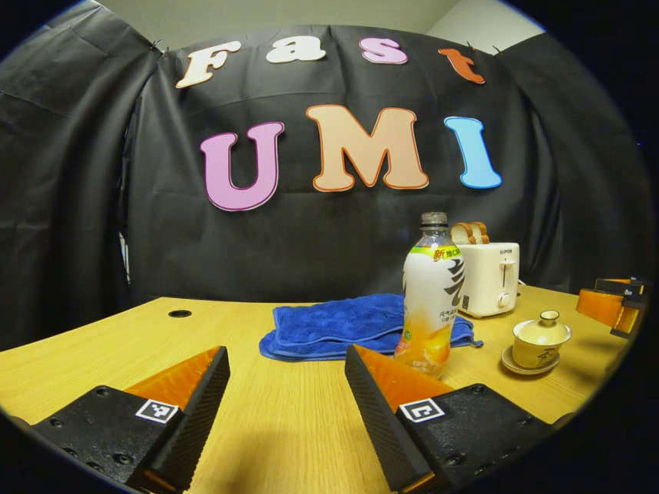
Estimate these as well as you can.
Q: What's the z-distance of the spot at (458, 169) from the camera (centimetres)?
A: About 76.0 cm.
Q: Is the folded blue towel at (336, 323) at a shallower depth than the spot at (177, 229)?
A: yep
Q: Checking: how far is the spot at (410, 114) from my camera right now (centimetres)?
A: The depth is 74.0 cm.
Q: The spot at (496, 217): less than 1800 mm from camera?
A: yep
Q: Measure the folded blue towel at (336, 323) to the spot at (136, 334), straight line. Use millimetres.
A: 364 mm
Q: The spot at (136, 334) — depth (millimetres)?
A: Close to 320 mm.
